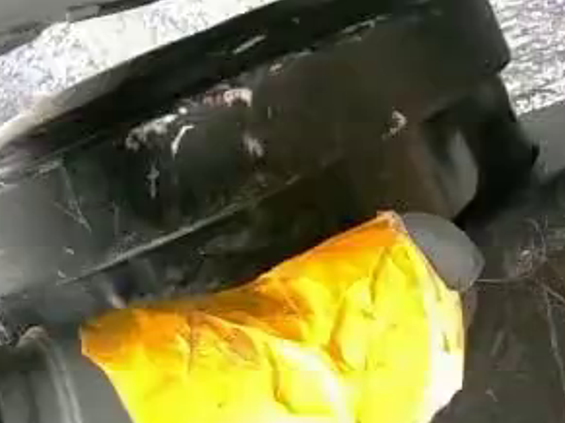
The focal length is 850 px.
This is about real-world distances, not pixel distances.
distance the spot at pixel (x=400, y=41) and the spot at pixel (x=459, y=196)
29 millimeters.
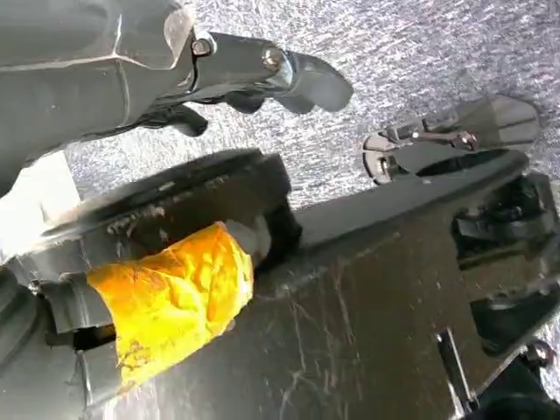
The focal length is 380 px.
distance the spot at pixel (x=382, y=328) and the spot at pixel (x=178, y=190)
103 millimeters.
